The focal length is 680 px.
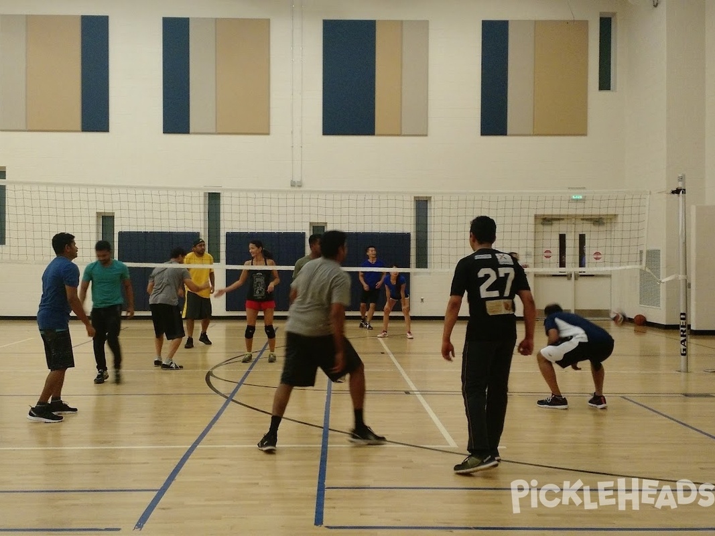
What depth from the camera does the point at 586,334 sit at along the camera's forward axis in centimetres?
675

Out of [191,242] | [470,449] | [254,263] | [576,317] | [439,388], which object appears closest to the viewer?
[470,449]

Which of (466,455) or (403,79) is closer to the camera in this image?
(466,455)

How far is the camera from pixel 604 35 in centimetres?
1726

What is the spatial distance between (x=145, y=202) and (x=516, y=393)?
11580 millimetres

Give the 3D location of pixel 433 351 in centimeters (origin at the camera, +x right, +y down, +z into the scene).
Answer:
(131, 143, 1174)

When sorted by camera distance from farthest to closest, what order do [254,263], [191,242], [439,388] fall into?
[191,242] → [254,263] → [439,388]

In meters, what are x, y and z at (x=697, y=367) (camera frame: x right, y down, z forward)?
(4.92, 1.44, 9.95)

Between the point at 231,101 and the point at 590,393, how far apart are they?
1216cm

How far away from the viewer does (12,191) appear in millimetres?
16282

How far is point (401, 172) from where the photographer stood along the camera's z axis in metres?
17.3

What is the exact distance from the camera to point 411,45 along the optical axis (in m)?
17.1

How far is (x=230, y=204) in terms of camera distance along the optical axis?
16.8 meters

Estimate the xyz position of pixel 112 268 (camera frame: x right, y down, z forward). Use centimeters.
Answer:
(-300, 0, 831)

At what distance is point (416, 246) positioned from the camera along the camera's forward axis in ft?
56.4

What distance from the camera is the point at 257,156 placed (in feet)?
56.1

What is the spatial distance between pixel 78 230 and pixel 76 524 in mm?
13896

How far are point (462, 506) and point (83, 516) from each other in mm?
2221

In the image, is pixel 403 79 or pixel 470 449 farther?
pixel 403 79

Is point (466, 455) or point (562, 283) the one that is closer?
point (466, 455)

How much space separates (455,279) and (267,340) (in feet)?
29.4

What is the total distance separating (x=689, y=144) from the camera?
14792 mm

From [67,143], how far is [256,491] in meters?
14.8
